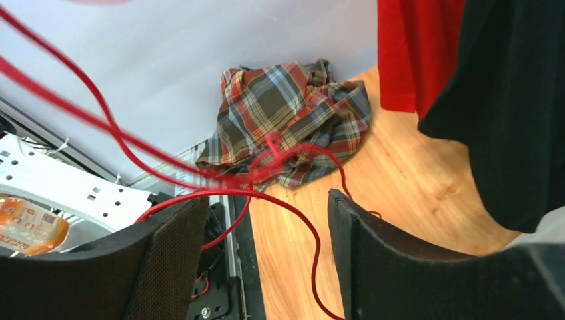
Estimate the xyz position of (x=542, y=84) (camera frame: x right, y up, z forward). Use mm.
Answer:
(139, 39, 150)

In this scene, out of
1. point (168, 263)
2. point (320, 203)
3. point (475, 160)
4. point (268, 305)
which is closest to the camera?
point (168, 263)

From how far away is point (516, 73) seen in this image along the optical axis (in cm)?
15.2

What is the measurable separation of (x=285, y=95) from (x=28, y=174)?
35.3 centimetres

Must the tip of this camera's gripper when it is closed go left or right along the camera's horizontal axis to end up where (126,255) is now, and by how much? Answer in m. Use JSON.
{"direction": "left", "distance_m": 0.031}

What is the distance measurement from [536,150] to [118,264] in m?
0.228

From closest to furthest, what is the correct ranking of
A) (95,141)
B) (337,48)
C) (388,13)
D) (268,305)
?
(388,13), (268,305), (337,48), (95,141)

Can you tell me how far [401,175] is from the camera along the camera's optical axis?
41.8 centimetres

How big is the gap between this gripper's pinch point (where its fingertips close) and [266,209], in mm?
347

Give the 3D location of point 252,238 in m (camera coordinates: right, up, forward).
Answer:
(-0.045, -0.131, 0.469)

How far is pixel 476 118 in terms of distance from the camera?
0.661 feet

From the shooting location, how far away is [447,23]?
0.257 meters

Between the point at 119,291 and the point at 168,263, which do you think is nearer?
the point at 119,291

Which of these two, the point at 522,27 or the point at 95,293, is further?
the point at 522,27

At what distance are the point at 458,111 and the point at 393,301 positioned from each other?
19.0 centimetres

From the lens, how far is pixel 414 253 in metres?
0.067

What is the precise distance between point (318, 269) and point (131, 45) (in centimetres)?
50.3

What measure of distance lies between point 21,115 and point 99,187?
1.236 ft

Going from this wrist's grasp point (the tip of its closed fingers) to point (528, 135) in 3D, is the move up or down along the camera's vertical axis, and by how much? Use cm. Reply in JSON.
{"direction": "up", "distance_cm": 3.3}

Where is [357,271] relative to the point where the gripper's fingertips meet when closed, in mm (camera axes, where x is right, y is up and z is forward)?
(30, -16, -59)

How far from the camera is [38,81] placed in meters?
0.538

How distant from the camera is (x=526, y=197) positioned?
0.203m

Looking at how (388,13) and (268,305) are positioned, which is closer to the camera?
(388,13)

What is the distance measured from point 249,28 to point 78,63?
1.064 feet

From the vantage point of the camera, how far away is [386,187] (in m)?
0.417

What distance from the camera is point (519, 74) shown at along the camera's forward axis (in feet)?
0.497

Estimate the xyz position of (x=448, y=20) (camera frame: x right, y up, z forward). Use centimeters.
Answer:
(15.2, 12.4, 25.6)
